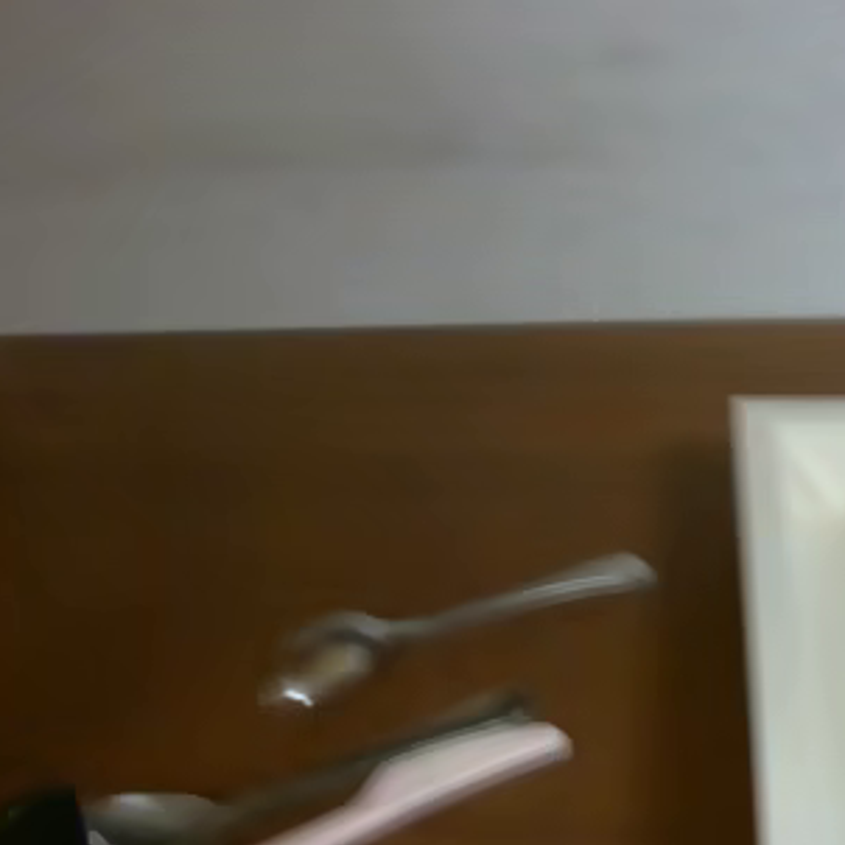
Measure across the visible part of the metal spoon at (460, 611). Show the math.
Real span: about 17.0 cm
Edges: (275, 677), (623, 554)
Span in pixels = sqrt((623 - 275)^2 + (677 - 554)^2) = 369 px
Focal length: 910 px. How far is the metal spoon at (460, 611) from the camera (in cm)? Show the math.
Distance from the camera = focal length * real span / span in pixels = 910 * 17.0 / 369 = 41.9 cm
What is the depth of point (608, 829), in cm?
32.7
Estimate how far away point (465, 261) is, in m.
0.619
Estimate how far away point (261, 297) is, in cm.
65.9
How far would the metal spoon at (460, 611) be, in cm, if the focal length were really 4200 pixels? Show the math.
Distance from the camera = focal length * real span / span in pixels = 4200 * 17.0 / 369 = 193.5 cm
